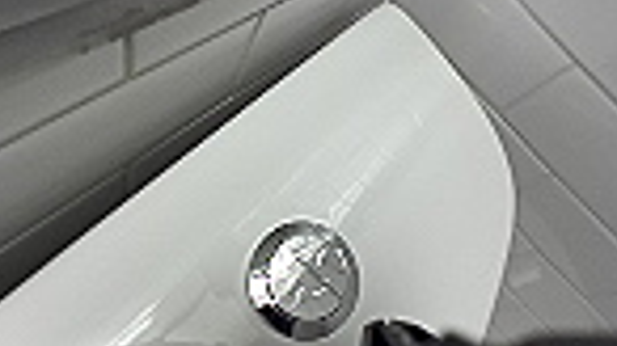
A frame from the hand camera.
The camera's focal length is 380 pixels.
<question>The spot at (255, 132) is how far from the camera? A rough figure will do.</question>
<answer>Estimated at 27 cm.</answer>
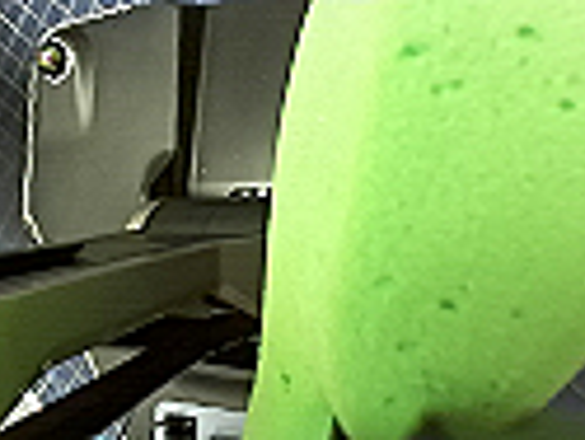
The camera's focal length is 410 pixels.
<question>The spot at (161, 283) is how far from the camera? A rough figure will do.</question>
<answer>Estimated at 19 cm.</answer>
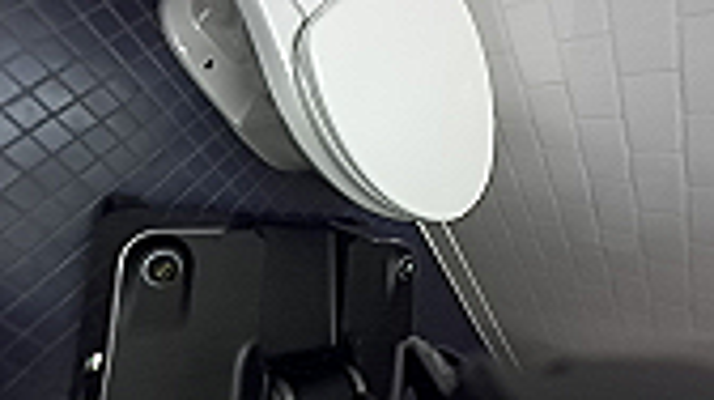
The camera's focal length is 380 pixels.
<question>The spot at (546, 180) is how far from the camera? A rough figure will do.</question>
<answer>Estimated at 88 cm.</answer>
